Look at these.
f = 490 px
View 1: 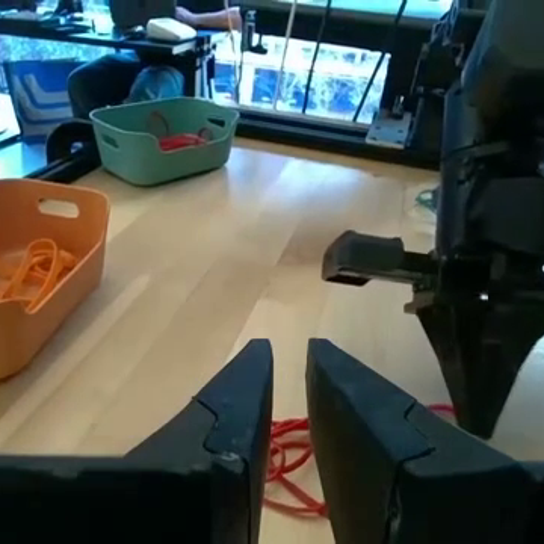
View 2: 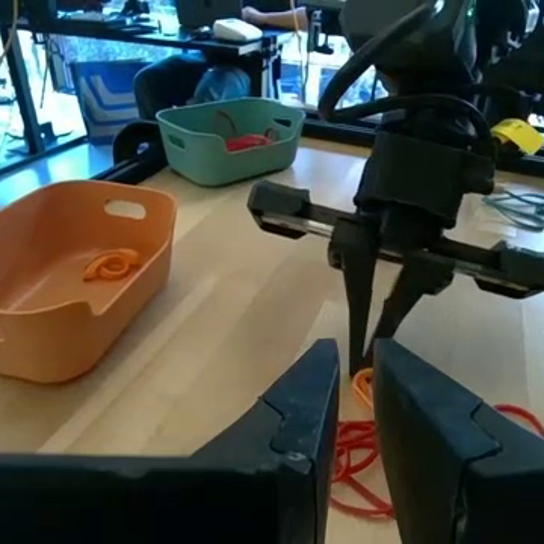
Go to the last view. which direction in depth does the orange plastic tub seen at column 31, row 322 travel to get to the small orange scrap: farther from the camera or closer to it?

farther

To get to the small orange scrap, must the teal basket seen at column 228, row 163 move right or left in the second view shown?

left

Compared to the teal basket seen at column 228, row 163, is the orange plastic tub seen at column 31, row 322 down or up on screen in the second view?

down

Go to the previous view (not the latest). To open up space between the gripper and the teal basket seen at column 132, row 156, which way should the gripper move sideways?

right

